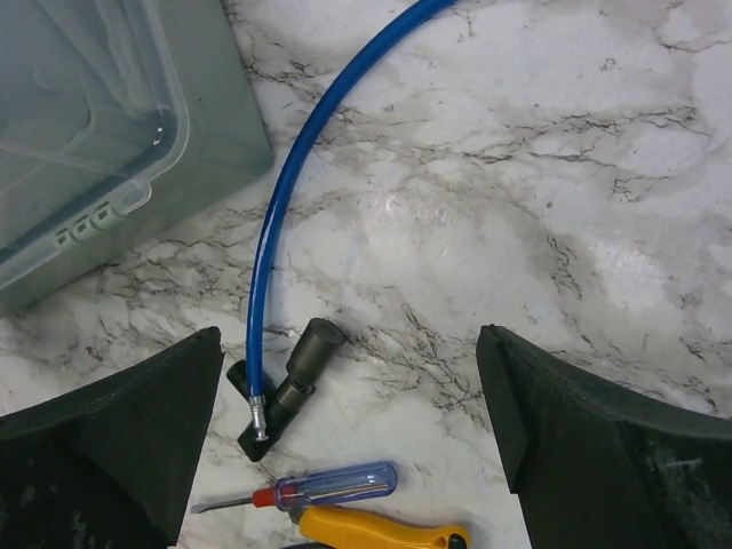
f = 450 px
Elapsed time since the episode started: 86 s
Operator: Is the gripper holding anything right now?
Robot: No, the jaws are open with nothing gripped between them.
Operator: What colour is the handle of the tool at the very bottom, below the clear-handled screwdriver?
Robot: Yellow with some black
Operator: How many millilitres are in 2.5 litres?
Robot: There are 2500 millilitres in 2.5 litres.
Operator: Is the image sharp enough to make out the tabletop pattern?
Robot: Yes, the veining on the tabletop is clear, though there's some soft glare near the middle.
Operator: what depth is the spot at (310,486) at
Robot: 12.9 in
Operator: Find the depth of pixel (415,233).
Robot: 12.0 in
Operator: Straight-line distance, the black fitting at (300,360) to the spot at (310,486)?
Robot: 3.9 in
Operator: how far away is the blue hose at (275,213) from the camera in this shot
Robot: 13.1 in
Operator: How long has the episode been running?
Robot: 86 seconds
